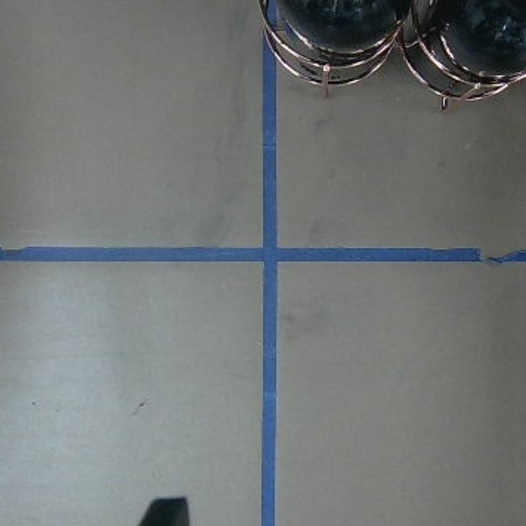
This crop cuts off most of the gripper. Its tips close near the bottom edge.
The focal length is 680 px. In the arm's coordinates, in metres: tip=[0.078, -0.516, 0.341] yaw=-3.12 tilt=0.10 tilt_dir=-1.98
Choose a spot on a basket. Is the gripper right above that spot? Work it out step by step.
Basket: pixel (275, 34)
Going straight down, the gripper lands at: (342, 334)
Offset right in the picture ≈ -0.041 m
Offset up in the picture ≈ 0.195 m
Picture right, in the arm's axes = (cos(yaw), sin(yaw)) = (cos(-3.12), sin(-3.12)) = (-1.000, -0.022)
Picture up, in the arm's axes = (-sin(yaw), cos(yaw)) = (0.022, -1.000)
Move = offset right * picture right + offset up * picture up = -0.041 * (-1.000, -0.022) + 0.195 * (0.022, -1.000) = (0.045, -0.194) m
New position = tip + move = (0.078, -0.516) + (0.045, -0.194) = (0.123, -0.710) m
Length of the move = sqrt(0.045^2 + (-0.194)^2) = 0.199 m
Lined up (within 0.02 m)? 0.199 >= 0.02, so no
